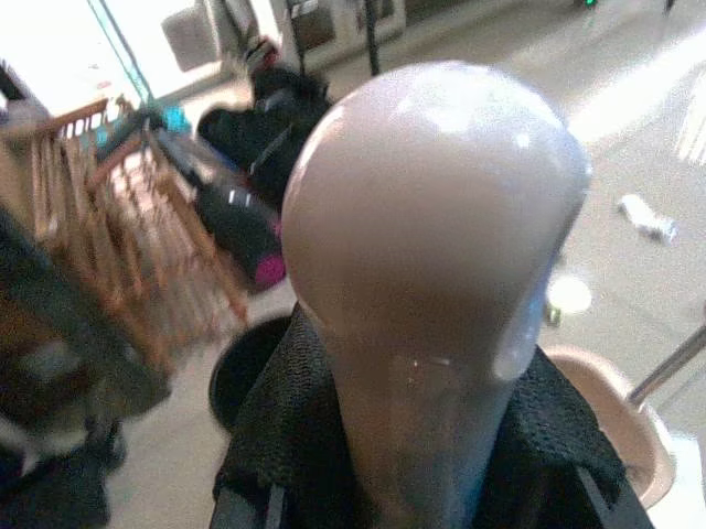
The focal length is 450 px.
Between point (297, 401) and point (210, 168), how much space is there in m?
1.03

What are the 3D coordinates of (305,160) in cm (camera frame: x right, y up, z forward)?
(-0.7, 1.4, 6.3)

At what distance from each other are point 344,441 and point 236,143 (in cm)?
105.4

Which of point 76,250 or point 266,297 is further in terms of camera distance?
point 266,297

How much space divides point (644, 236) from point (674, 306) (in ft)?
0.65

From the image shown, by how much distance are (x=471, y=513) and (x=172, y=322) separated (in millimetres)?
1144

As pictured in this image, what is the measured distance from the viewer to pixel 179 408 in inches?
36.81

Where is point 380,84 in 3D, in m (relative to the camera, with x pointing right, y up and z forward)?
(0.003, 0.024, 0.061)

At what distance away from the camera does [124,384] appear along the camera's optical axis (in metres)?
0.88

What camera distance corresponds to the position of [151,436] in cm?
90.4

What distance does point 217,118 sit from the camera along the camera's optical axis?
108.9 cm

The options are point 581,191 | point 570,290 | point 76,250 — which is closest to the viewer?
point 581,191

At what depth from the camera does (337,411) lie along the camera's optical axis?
61 millimetres

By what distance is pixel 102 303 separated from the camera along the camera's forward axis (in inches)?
32.19

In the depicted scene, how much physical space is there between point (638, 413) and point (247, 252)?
80.3 centimetres

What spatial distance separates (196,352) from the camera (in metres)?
1.03

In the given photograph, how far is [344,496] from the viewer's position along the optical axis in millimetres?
63

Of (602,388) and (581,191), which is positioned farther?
(602,388)

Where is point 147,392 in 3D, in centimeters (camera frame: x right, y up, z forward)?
(-42.3, -26.3, 91.8)

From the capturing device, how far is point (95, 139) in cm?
100.5

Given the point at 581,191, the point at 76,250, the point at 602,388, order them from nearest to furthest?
the point at 581,191
the point at 602,388
the point at 76,250

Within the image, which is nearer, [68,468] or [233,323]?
[68,468]

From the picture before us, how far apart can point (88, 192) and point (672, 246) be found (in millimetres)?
1171
